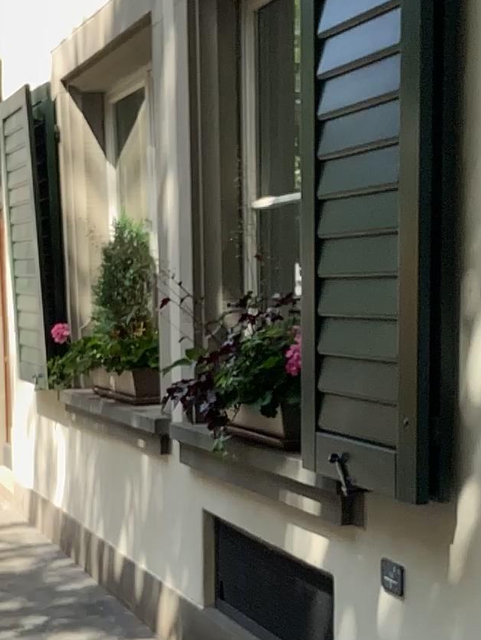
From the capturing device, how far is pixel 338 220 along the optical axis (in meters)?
2.92

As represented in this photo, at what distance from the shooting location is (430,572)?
277cm

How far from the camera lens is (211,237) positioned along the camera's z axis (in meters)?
4.43

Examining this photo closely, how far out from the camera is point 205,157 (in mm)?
4398

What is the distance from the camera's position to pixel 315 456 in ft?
10.7

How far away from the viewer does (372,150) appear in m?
2.84

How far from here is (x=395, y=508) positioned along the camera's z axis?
9.40 ft

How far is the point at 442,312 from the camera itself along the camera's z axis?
8.79 ft

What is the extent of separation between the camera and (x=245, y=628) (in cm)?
405
